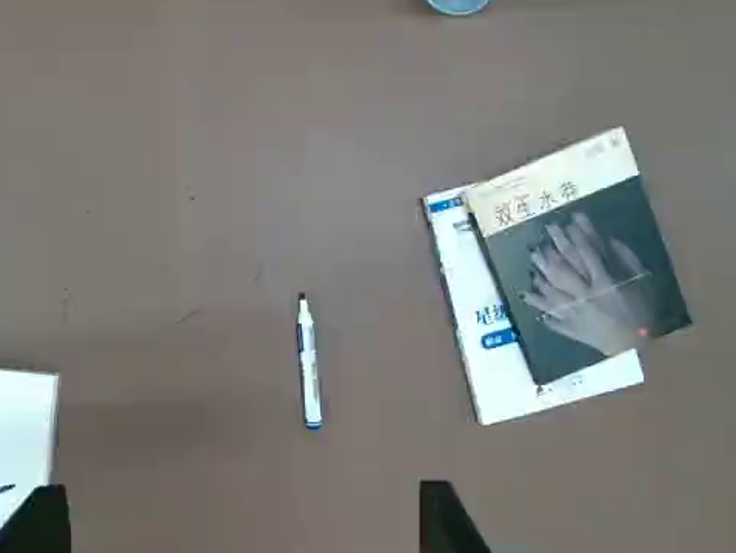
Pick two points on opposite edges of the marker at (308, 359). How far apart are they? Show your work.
Real size ≈ 13.6 cm
Edge pixels: (304, 293), (313, 428)
Size in pixels = √((313 − 304)² + (428 − 293)²) = 135 px
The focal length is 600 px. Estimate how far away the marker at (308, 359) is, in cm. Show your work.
Depth = focal length × real size ÷ size in pixels = 600 × 13.6 ÷ 135 = 60.4 cm
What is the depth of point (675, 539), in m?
0.62
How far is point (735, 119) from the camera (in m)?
0.61
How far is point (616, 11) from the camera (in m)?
0.60
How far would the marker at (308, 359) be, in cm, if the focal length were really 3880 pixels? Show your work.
Depth = focal length × real size ÷ size in pixels = 3880 × 13.6 ÷ 135 = 390.9 cm
